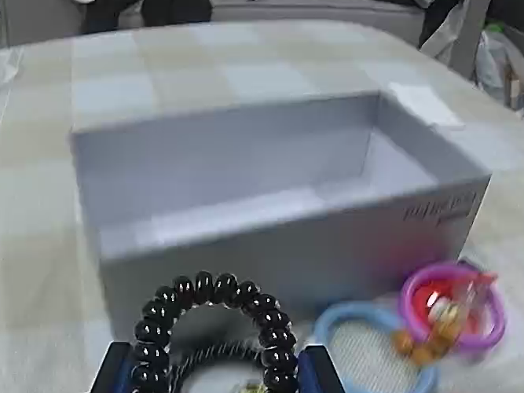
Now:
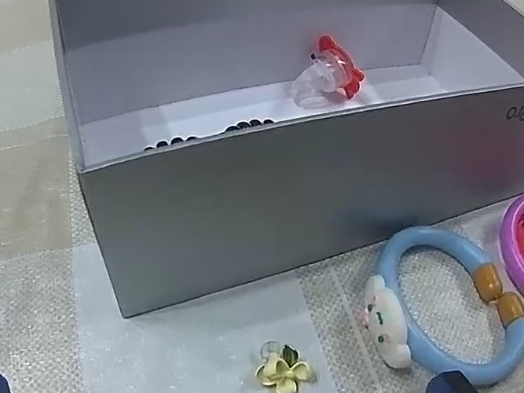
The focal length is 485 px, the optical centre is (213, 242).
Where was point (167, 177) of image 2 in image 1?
[164, 268]
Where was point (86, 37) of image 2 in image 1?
[98, 165]
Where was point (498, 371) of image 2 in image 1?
out of view
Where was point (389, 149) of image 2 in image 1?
[313, 245]
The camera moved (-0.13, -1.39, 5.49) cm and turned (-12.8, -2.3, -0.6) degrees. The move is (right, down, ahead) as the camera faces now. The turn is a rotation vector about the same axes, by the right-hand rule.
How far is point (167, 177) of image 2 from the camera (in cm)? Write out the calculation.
Same point in image 1: (164, 268)
Lens distortion: small
Without the rotation = (164, 268) rotated by (12.8, 2.3, 0.6) degrees = (183, 158)
Disparity in y = 158 − 177 = -19 px
Pixels from centre = 158 − 242 = -84 px
Depth = (focal length × move down − pixels from centre × move ahead) ÷ disparity = (485 × (-1.39) − (-84) × 5.49) ÷ (-19) = (-674.15 − (-461.16)) ÷ (-19) = -212.99 ÷ (-19) = 11.2 cm
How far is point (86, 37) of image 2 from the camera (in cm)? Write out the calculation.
Same point in image 1: (98, 165)
Lens distortion: too large to triangulate
Depth by eye ≈ 16.6 cm
